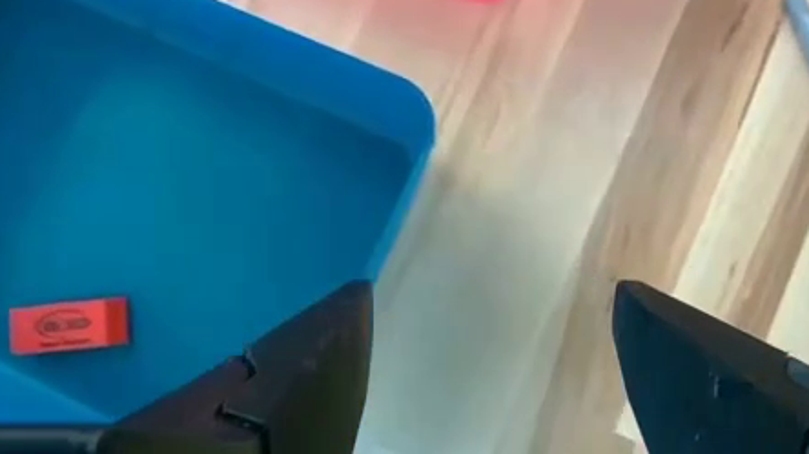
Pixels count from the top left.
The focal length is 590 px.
The real-world length of the red eraser near <84, 323> comes to approximately 49 millimetres.
The physical width of the red eraser near <84, 323> comes out to 20 millimetres.
The blue bin has a depth from the camera of 274 millimetres.
Relative to the camera, the red eraser near <84, 323> sits at a depth of 255 millimetres.
